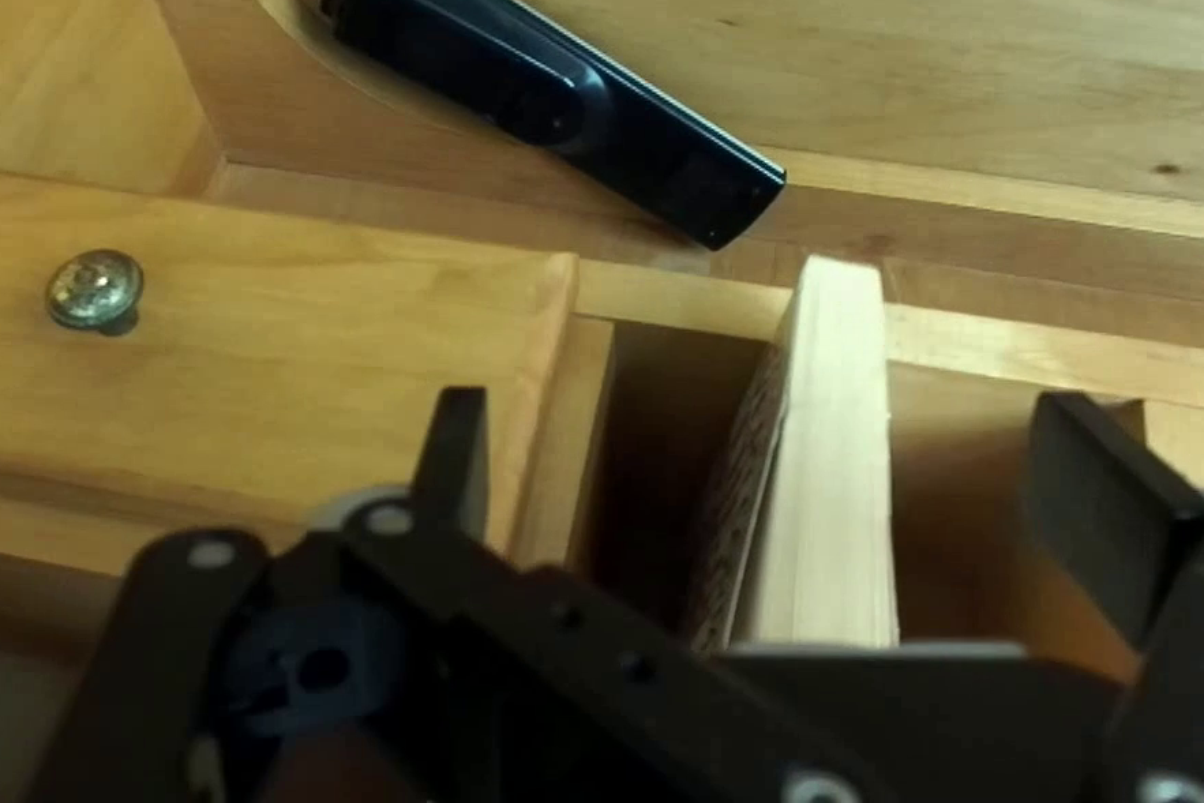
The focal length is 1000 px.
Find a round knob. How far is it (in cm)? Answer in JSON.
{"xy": [93, 289], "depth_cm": 22.5}
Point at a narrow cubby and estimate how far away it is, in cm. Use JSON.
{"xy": [671, 408], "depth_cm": 29.0}
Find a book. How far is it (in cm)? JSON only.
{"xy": [843, 461], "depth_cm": 19.6}
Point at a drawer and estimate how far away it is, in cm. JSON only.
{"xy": [258, 352], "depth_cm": 23.4}
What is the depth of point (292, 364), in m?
0.233
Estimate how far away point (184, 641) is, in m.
0.094
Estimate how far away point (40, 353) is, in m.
0.234
